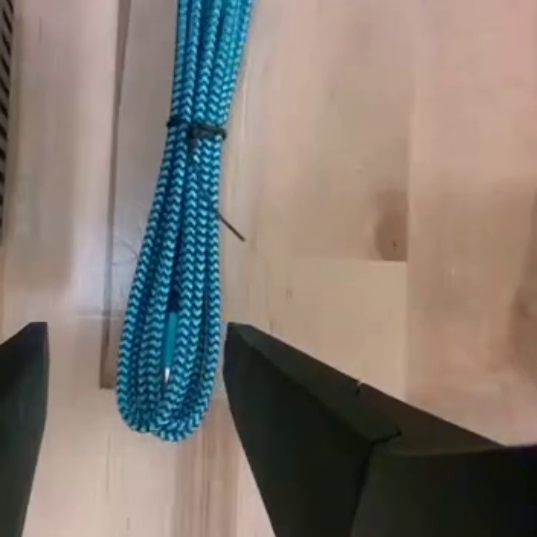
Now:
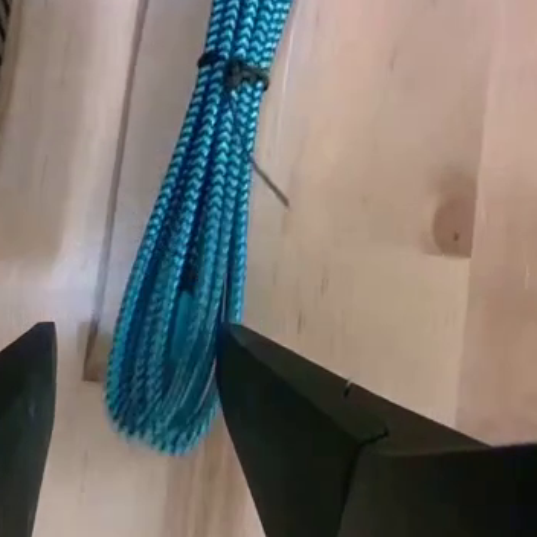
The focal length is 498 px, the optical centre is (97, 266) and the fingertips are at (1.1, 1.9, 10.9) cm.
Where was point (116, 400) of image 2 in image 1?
[127, 402]
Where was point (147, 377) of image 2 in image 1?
[148, 383]
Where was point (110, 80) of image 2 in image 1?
[97, 138]
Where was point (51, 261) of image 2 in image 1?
[64, 289]
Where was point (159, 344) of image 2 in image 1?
[155, 356]
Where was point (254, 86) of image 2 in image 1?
[213, 140]
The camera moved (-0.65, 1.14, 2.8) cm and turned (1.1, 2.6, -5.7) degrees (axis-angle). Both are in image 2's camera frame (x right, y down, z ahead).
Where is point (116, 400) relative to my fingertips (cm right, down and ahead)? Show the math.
Match in image 1: (127, 402)
Lens distortion: small
Without the rotation = (127, 402) rotated by (-1.1, -2.6, 5.7) degrees = (90, 413)
Shift in x = 90 - 116 = -26 px
Pixels from centre = 90 - 97 = -7 px
Depth = (focal length · move right - pixels from centre · move ahead) / shift = (498 · (-0.65) - (-7) · 2.8) / (-26) = (-323.7 - (-19.6)) / (-26) = -304.1 / (-26) = 11.7 cm
Right of the camera = (x - centre x) · depth / focal length = (116 - 97) · 11.7 / 498 = 0.4 cm
Down from the camera = (y - centre y) · depth / focal length = (400 - 266) · 11.7 / 498 = 3.1 cm
From the fingertips = (right, down, depth) - fingertips = (0.4, 3.1, 11.7) - (1.1, 1.9, 10.9) = (-0.7, 1.2, 0.8) cm
Between the fingers? maybe
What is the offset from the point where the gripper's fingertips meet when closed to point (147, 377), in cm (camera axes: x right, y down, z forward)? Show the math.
Match in image 1: (148, 383)
Lens distortion: small
Without the rotation = (148, 383) rotated by (-1.1, -2.6, 5.7) degrees = (113, 396)
Shift in x = 113 - 147 = -34 px
Pixels from centre = 113 - 97 = 16 px
Depth = (focal length · move right - pixels from centre · move ahead) / shift = (498 · (-0.65) - 16 · 2.8) / (-34) = (-323.7 - 44.8) / (-34) = -368.5 / (-34) = 10.8 cm
Right of the camera = (x - centre x) · depth / focal length = (147 - 97) · 10.8 / 498 = 1.1 cm
Down from the camera = (y - centre y) · depth / focal length = (377 - 266) · 10.8 / 498 = 2.4 cm
From the fingertips = (right, down, depth) - fingertips = (1.1, 2.4, 10.8) - (1.1, 1.9, 10.9) = (0.0, 0.5, -0.1) cm
Between the fingers? yes
